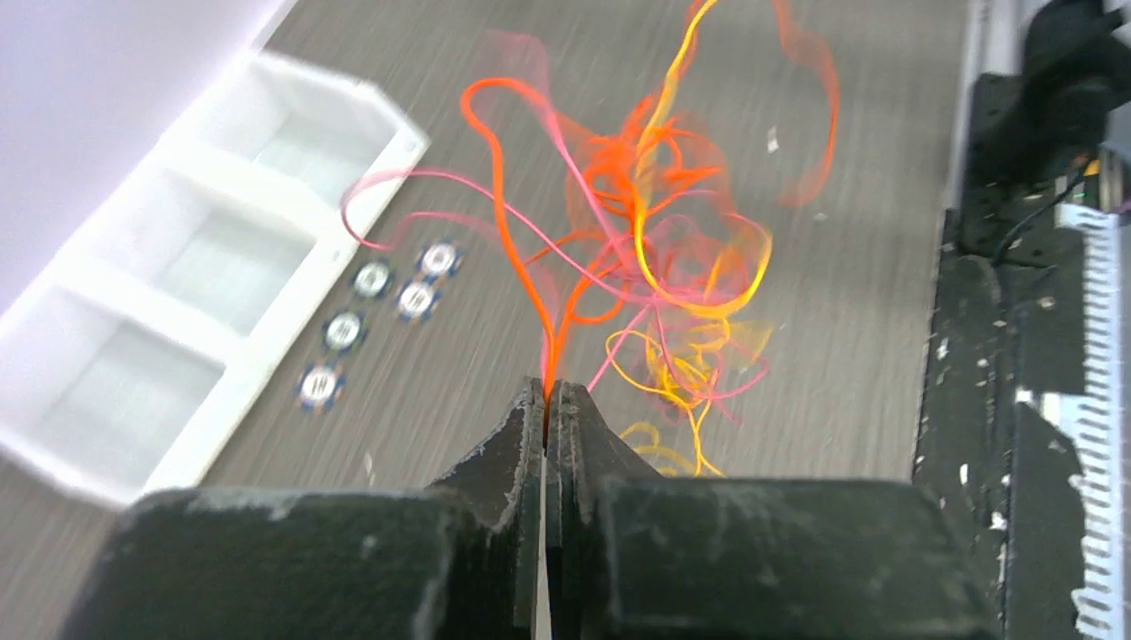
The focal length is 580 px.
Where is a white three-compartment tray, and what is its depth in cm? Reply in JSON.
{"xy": [155, 323], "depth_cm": 40.7}
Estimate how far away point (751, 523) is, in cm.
3.3
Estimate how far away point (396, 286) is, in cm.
49.5
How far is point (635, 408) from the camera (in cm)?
43.8
